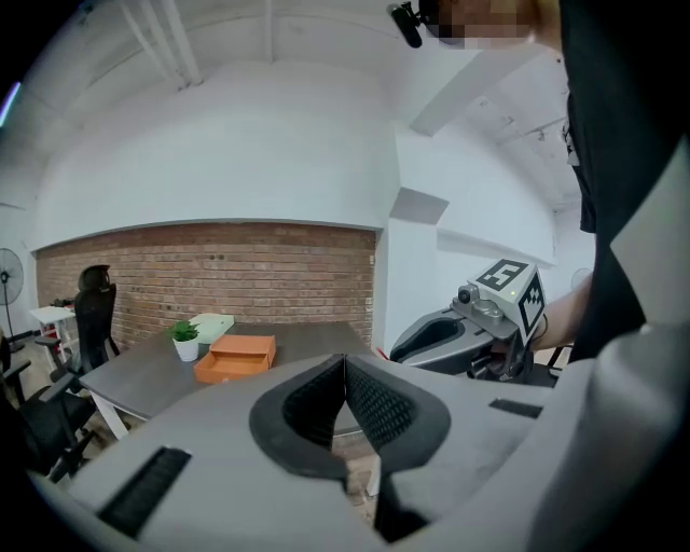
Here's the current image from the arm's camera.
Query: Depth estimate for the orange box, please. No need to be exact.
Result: Roughly 21 inches.
